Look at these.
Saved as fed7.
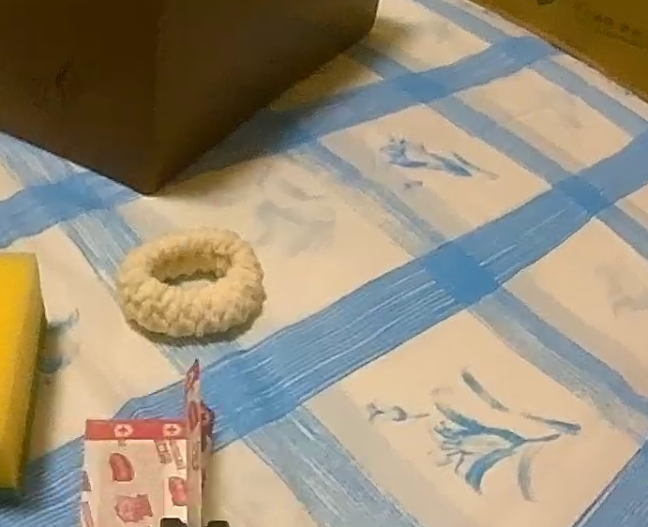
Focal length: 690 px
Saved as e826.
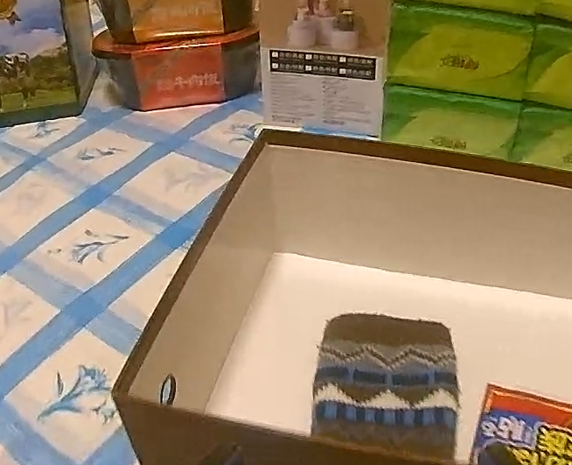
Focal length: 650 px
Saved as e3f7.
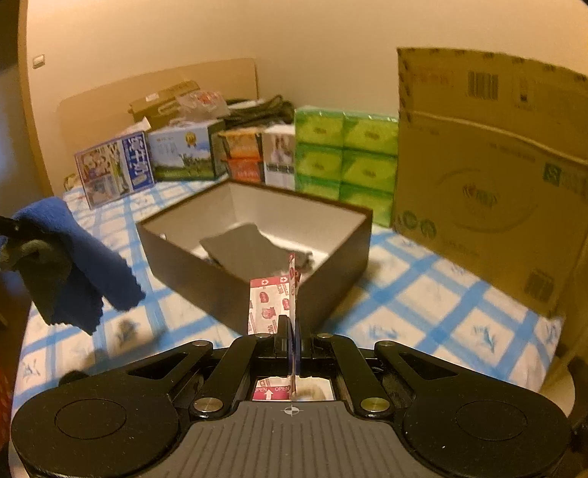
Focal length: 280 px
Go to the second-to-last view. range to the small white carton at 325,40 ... 0.624 metres
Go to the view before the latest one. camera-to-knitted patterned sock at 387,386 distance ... 0.400 metres
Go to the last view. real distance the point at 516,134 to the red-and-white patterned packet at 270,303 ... 0.419 metres
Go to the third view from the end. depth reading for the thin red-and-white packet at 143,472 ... 0.159 metres
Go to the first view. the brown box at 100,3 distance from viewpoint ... 0.235 metres
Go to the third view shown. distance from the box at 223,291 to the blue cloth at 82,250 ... 0.182 metres
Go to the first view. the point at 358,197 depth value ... 0.305 metres
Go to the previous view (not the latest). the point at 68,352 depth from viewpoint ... 0.462 metres
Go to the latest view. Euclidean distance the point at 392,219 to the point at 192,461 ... 0.631 metres
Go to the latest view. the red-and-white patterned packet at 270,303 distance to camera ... 0.162 metres
